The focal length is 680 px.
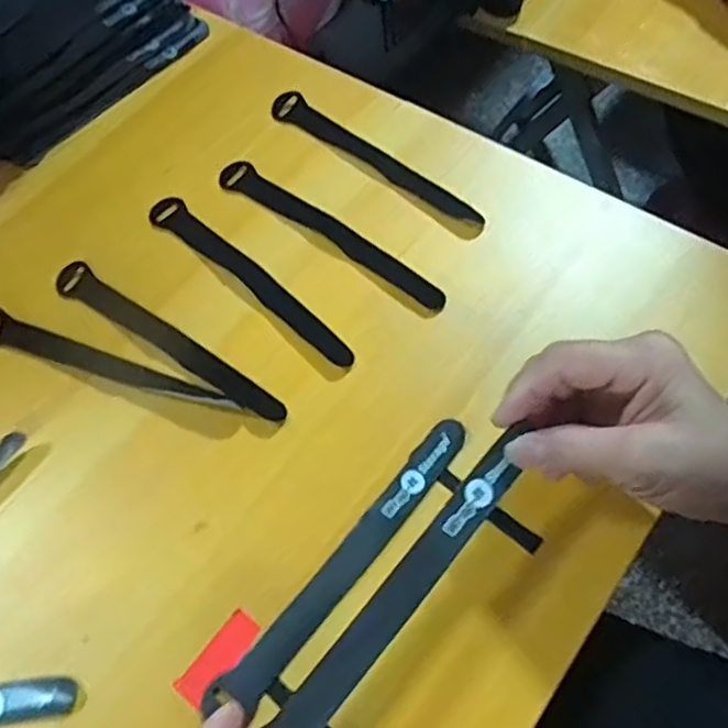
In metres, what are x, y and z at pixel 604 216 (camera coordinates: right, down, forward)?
(0.160, -0.099, 0.453)

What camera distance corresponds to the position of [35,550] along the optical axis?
0.389m

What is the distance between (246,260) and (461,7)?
1.069 feet

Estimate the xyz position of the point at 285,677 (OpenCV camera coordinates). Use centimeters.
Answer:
(-3.9, 15.7, 34.0)

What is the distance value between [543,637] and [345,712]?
103 millimetres

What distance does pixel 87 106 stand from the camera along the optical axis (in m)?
0.574

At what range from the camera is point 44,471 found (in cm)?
40.9

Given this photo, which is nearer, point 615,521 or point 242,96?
point 615,521

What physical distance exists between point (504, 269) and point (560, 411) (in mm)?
142

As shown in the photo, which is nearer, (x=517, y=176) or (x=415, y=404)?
(x=415, y=404)

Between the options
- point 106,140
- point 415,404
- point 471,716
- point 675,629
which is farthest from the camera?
point 675,629

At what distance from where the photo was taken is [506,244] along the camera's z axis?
454 mm

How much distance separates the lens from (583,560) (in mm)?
342

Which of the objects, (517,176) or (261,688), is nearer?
(261,688)

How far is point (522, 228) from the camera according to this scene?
1.500ft

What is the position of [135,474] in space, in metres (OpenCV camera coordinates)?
(-0.135, 0.065, 0.401)

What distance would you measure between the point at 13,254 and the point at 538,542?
0.399 metres

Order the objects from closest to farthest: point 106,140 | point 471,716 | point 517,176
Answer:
point 471,716 < point 517,176 < point 106,140

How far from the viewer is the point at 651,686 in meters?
0.472

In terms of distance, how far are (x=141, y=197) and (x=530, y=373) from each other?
0.329 meters

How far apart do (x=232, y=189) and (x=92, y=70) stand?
180 millimetres

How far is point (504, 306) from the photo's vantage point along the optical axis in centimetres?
43.7

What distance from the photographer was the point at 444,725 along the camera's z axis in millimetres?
327
